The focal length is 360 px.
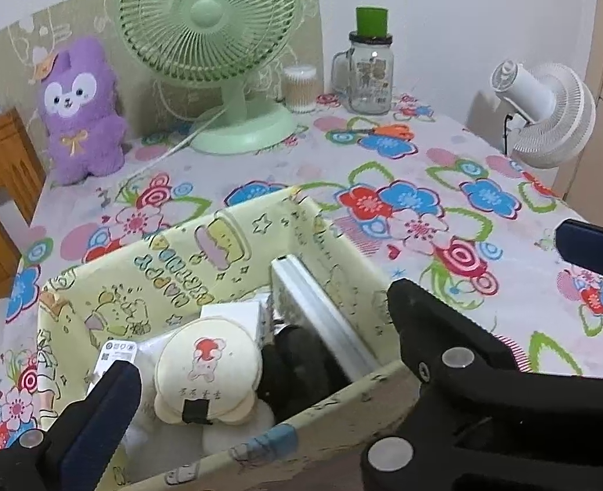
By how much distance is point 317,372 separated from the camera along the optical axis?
8.18 inches

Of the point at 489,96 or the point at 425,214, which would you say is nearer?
the point at 425,214

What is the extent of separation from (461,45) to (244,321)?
0.83m

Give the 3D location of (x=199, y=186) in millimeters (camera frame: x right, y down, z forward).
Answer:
(-129, -76, 438)

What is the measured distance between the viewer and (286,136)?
0.52m

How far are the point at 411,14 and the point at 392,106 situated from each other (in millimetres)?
242

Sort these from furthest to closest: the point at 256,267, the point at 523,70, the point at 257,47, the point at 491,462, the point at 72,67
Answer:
1. the point at 523,70
2. the point at 72,67
3. the point at 257,47
4. the point at 256,267
5. the point at 491,462

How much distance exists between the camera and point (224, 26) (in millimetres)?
339

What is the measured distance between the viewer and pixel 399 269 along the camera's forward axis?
0.32 metres

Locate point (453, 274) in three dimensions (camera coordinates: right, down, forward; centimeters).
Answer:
(14.5, 2.6, 31.8)

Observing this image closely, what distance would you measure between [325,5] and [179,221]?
1.605ft

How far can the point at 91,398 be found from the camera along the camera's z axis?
3.16 inches

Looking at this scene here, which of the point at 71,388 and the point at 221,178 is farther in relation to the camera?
the point at 221,178

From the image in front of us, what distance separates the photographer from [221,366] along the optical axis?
21.4 cm

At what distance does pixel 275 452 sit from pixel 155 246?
15.2 centimetres

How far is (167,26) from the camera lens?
326 millimetres

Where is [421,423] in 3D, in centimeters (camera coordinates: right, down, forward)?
(2.2, 3.2, 5.7)

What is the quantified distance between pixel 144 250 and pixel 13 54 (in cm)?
50.9

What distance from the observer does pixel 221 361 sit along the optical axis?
0.710 ft

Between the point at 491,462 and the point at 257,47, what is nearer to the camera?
the point at 491,462

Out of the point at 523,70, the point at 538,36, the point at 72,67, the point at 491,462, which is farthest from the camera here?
the point at 538,36

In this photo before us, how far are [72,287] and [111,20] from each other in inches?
18.70

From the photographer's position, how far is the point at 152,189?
444 millimetres
